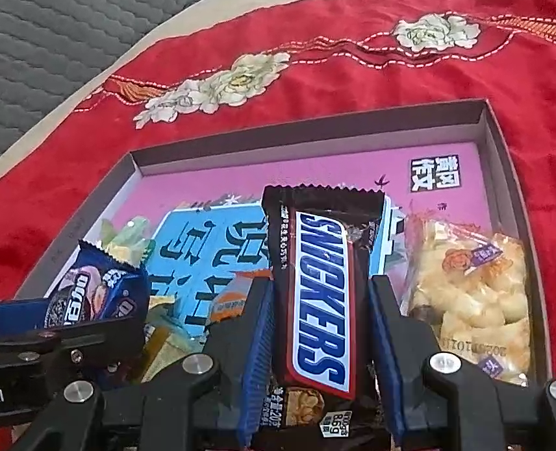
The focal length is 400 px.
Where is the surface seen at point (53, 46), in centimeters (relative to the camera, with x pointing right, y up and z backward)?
(-49.8, 36.6, -69.9)

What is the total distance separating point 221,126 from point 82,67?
0.608 meters

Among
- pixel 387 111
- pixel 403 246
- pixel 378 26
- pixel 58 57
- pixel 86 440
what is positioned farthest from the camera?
pixel 58 57

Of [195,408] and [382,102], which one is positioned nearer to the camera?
[195,408]

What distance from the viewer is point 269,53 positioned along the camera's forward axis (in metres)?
0.458

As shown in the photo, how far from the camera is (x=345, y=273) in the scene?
0.370 ft

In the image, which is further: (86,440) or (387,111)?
(387,111)

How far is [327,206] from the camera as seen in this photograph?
0.129 m

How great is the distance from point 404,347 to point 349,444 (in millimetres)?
35

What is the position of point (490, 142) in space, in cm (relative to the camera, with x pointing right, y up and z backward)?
(12.4, 4.7, -20.6)

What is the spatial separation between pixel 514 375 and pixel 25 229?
382mm

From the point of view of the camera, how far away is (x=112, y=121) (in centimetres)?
48.6

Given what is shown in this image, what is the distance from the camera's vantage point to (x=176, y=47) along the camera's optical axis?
2.003ft

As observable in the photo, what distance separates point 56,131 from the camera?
1.742 feet

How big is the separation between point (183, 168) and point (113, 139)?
0.167 metres

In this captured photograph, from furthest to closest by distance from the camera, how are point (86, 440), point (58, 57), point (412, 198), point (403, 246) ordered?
point (58, 57)
point (412, 198)
point (403, 246)
point (86, 440)

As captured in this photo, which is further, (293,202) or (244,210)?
(244,210)

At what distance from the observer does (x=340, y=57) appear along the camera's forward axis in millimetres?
369

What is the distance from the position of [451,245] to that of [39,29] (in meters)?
0.884

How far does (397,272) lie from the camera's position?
0.188 m

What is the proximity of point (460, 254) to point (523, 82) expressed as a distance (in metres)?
0.208

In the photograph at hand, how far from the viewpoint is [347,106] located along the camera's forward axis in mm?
307

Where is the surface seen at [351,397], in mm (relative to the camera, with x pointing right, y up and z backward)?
(18, -45, -97)
